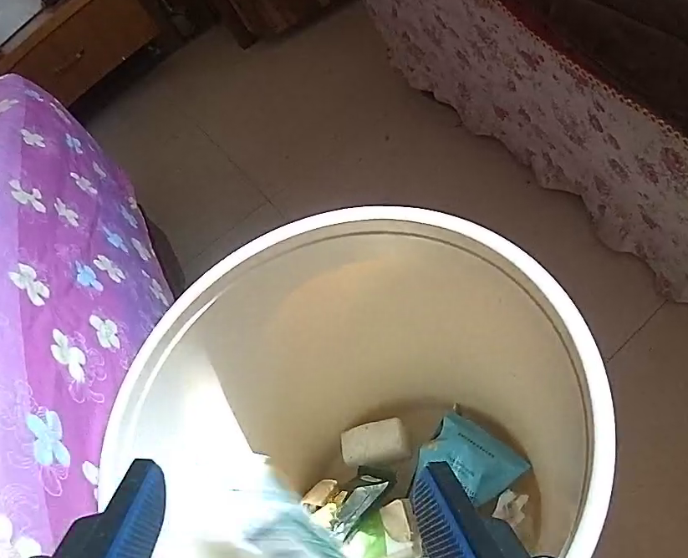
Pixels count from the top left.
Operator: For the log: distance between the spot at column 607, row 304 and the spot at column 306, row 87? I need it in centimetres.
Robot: ~79.2 centimetres
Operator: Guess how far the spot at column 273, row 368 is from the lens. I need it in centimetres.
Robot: ~36.2 centimetres
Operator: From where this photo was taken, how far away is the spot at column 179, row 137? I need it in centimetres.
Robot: ~117.8 centimetres
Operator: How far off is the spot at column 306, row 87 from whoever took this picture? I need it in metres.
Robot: ~1.089 metres
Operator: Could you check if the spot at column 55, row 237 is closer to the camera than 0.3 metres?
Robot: nope
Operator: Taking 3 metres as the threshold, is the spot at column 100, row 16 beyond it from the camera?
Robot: nope
